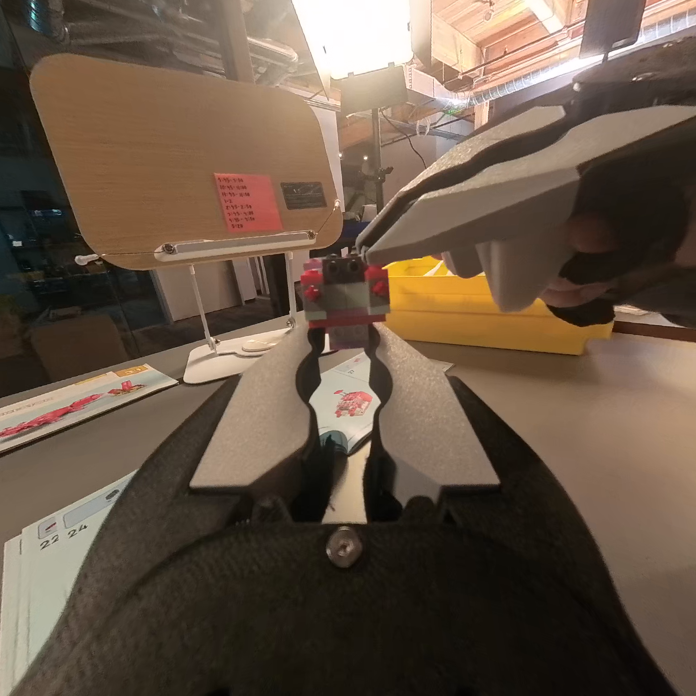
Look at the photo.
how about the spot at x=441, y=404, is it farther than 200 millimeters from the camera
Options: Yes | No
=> No
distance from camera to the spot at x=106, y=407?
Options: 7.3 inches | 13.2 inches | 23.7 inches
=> 13.2 inches
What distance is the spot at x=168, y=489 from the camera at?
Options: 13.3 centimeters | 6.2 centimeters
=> 6.2 centimeters
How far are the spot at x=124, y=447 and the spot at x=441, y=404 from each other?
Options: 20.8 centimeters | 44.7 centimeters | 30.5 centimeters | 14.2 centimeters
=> 30.5 centimeters
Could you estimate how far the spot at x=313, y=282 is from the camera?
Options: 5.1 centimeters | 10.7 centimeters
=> 10.7 centimeters
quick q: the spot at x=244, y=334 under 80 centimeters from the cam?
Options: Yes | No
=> Yes
